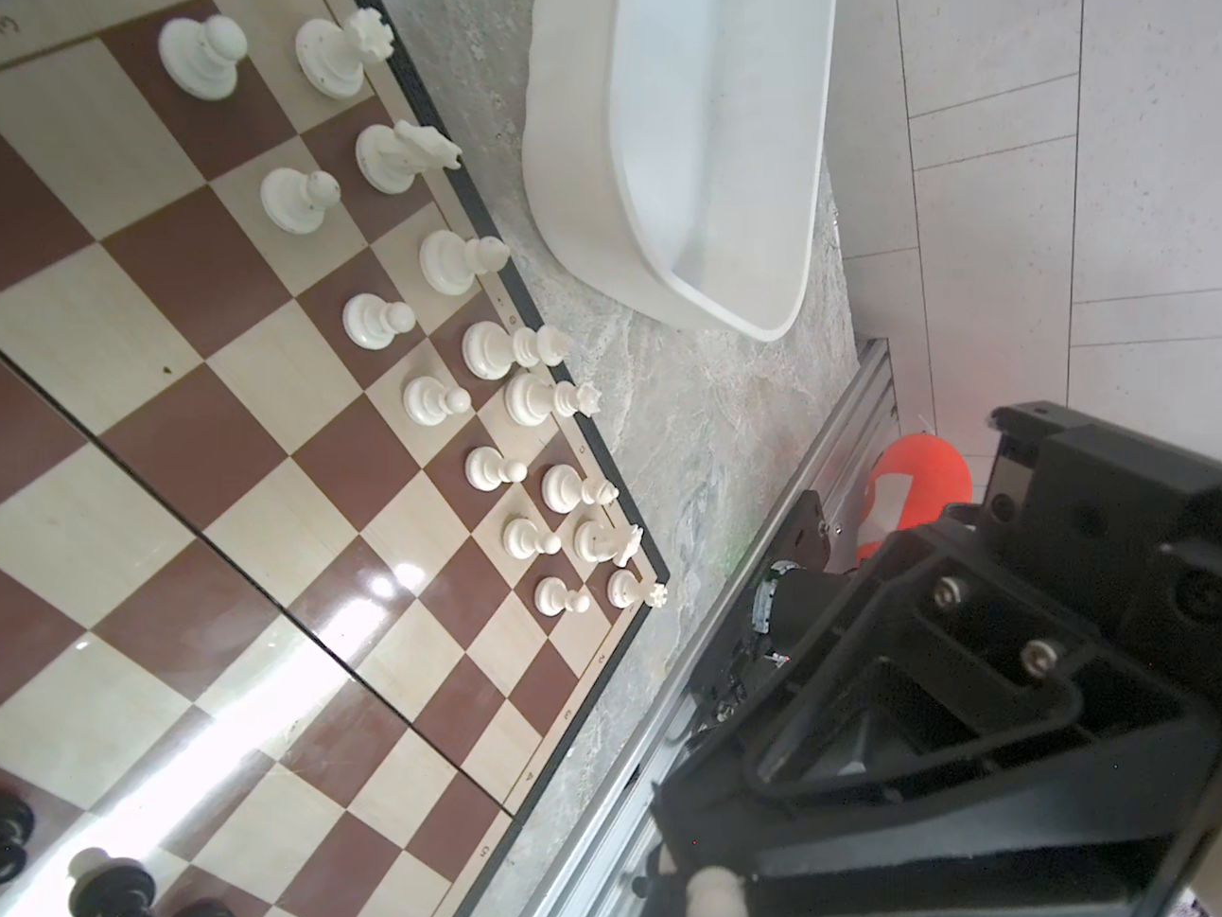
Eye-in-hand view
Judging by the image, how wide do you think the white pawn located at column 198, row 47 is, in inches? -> 0.9 inches wide.
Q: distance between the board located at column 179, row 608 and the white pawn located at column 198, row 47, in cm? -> roughly 13.5 centimeters
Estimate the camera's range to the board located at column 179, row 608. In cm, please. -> 17.4 centimeters.
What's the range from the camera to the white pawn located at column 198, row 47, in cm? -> Looks like 15.9 centimeters.
